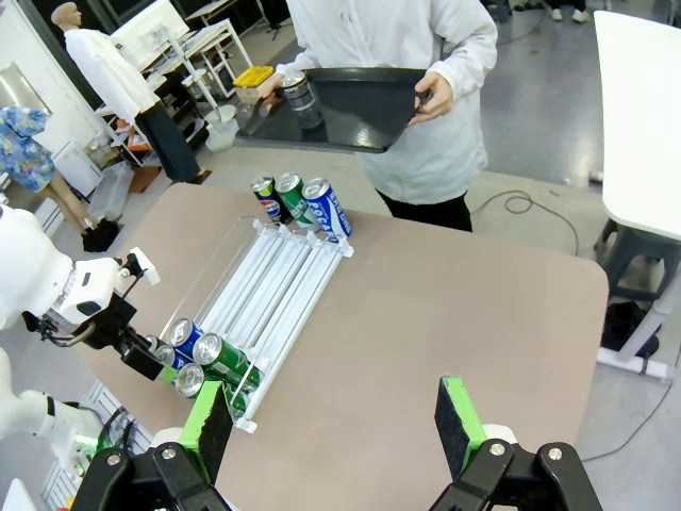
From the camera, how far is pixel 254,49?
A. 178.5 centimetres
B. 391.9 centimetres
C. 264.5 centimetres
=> B. 391.9 centimetres
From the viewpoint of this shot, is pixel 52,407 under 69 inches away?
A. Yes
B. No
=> A. Yes
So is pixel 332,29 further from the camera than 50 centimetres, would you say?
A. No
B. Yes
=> B. Yes
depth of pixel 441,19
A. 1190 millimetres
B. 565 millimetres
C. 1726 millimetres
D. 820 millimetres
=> B. 565 millimetres
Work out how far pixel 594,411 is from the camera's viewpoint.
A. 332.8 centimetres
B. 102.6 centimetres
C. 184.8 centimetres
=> B. 102.6 centimetres
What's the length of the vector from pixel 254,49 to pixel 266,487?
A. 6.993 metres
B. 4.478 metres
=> B. 4.478 metres
